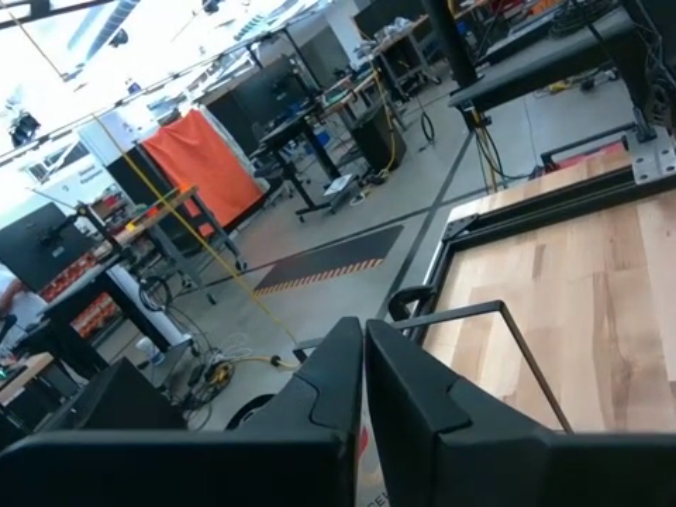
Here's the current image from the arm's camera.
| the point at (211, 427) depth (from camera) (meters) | 2.52 |
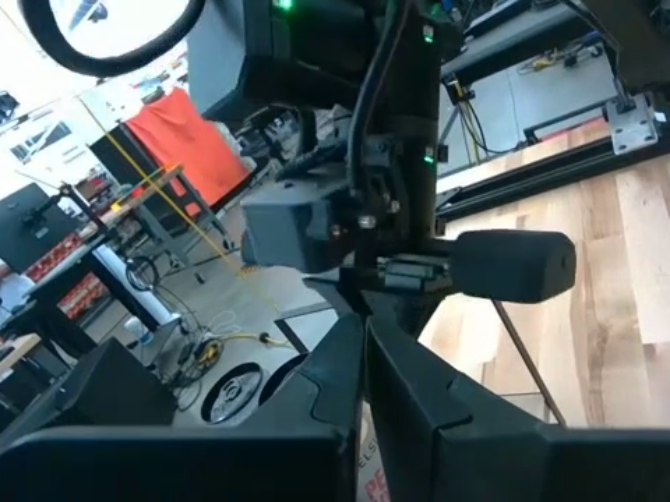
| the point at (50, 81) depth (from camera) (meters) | 4.52 |
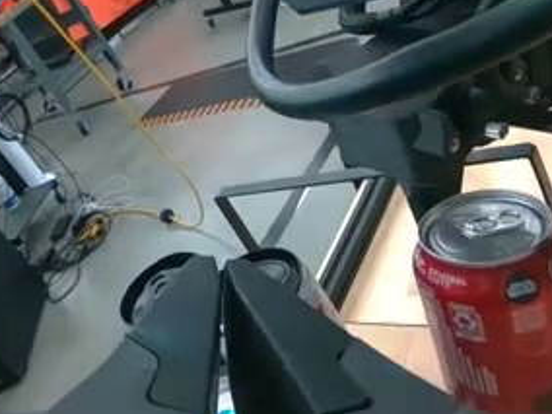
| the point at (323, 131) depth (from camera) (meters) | 2.72 |
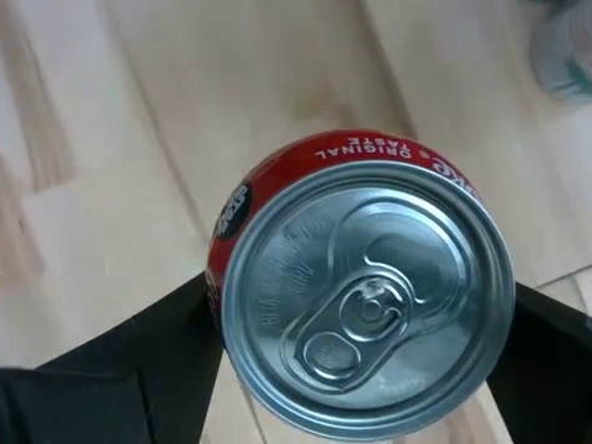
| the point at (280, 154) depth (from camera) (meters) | 0.08 |
